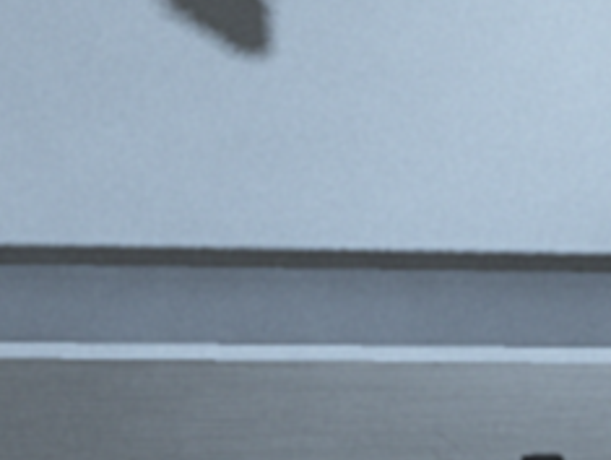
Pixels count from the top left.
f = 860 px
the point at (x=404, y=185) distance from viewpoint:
22.3 centimeters
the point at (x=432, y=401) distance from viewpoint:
27.2 centimeters
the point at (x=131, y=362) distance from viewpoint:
26.1 centimeters
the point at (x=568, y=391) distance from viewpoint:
27.1 centimeters
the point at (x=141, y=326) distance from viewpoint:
21.6 centimeters
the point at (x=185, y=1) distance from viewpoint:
19.5 centimeters
